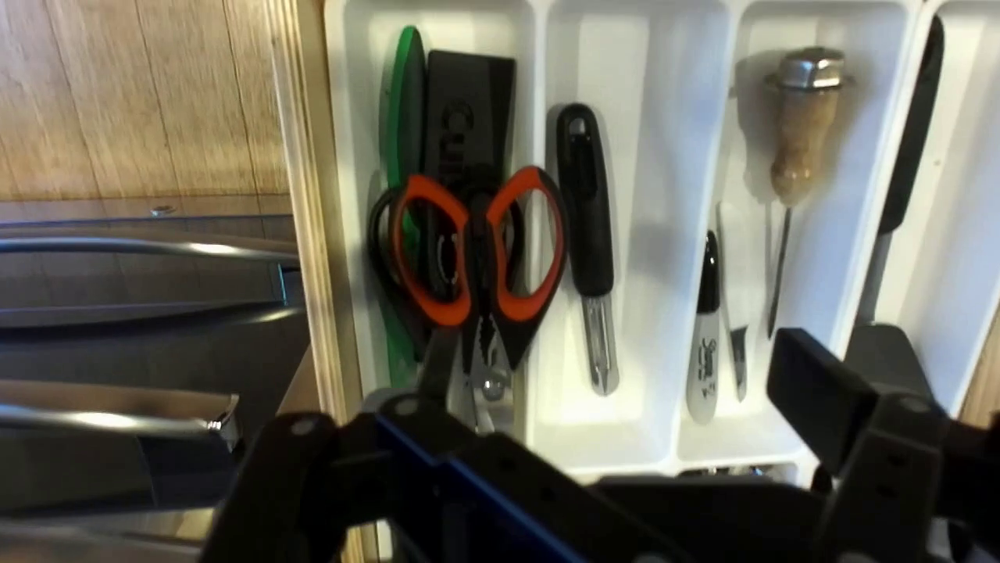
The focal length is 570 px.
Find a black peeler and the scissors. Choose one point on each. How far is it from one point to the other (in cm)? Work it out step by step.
Black peeler: at (590, 211), depth ≈ 32.5 cm
Scissors: at (522, 306), depth ≈ 30.2 cm
Difference in the image plane ≈ 6.6 cm
Depth difference = 32.5 − 30.2 = 2.3 cm
Total distance = √(difference in the image plane² + depth difference²) = √(6.6² + 2.3²) = 7.0 cm
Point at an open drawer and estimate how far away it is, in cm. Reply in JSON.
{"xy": [300, 157], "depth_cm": 23.6}
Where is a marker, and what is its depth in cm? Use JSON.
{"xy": [704, 360], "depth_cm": 36.6}
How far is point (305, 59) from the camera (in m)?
0.231
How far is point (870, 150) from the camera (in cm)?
30.8
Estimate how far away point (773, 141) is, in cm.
33.3
